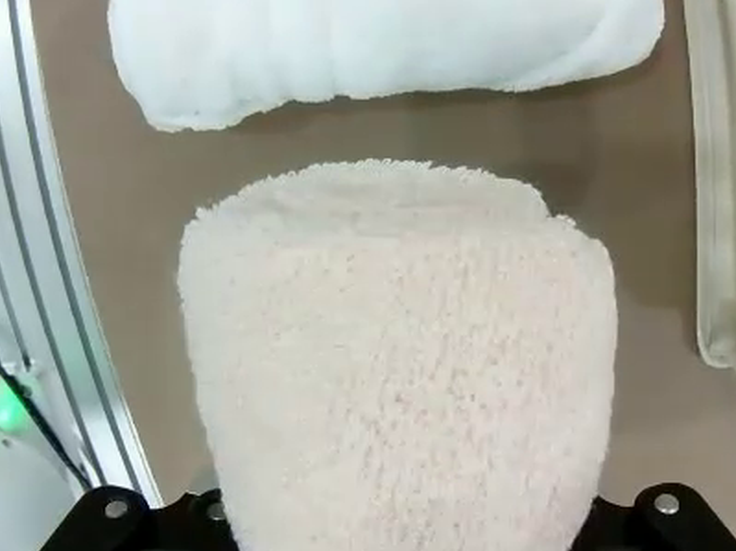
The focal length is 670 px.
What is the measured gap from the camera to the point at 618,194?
31.2 cm

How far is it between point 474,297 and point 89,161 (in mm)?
271

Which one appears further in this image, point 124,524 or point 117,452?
point 117,452

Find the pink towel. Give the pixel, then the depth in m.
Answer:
(399, 393), 0.082 m

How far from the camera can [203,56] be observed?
21.8 centimetres

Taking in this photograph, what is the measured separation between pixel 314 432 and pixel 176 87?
0.18m

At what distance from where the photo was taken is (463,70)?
235 millimetres

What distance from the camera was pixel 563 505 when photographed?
0.09m

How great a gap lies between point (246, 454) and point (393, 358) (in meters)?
0.03

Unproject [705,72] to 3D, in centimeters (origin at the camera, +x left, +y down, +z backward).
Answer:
(-16.4, -9.9, -28.6)

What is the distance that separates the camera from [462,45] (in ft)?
0.73

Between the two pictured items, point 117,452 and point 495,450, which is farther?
point 117,452

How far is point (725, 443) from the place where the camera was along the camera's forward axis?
1.177 ft

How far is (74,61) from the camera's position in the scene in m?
0.29

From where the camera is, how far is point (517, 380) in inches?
3.26

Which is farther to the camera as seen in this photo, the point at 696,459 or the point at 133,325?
the point at 696,459

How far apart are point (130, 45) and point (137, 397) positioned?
0.643ft

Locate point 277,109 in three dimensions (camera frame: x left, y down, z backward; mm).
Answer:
(42, -75, -297)
